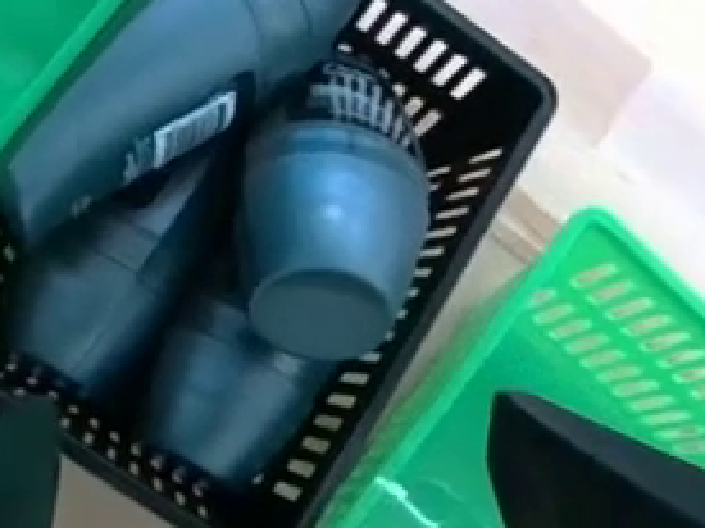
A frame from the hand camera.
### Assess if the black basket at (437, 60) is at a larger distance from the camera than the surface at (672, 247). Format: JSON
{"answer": false}

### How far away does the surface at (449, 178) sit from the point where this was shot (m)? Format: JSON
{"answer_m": 0.257}

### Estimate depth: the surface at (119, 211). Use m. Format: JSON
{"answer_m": 0.203}

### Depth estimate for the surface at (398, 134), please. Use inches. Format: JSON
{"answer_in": 8.4}

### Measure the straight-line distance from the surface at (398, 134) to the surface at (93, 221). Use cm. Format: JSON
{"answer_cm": 7.8}

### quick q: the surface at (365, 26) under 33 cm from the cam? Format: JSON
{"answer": true}

